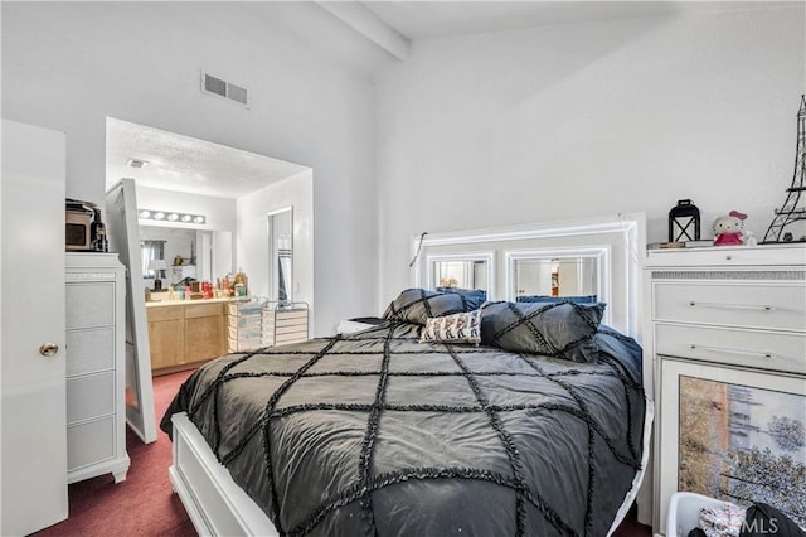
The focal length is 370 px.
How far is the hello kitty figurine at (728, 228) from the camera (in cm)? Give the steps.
Edge pixels: (731, 210), (731, 245)
Real span ~ 17.9 cm
Span in pixels = 245 - 210 = 35 px
Distance from the camera = focal length * real span / span in pixels = 370 * 17.9 / 35 = 189.2 cm
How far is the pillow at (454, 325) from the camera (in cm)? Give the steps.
Edge pixels: (420, 332), (480, 333)
Real span ~ 37.3 cm
Span in pixels = sqrt((480 - 420)**2 + (333 - 332)**2) = 60 px
Distance from the camera = focal length * real span / span in pixels = 370 * 37.3 / 60 = 230.0 cm
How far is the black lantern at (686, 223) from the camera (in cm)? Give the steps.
Edge pixels: (685, 198), (685, 241)
Real span ~ 24.7 cm
Span in pixels = 241 - 198 = 43 px
Distance from the camera = focal length * real span / span in pixels = 370 * 24.7 / 43 = 212.5 cm
